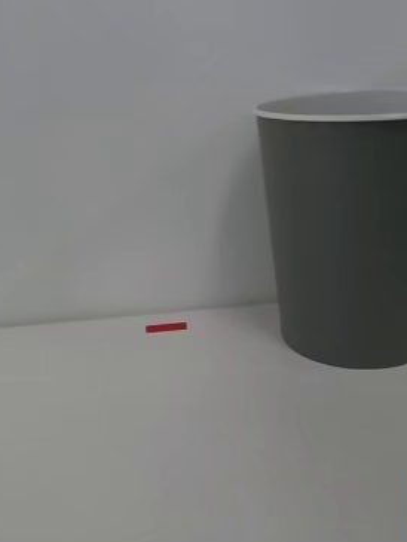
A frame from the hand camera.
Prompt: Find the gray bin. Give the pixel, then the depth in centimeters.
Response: [369, 229], 47.0 centimeters

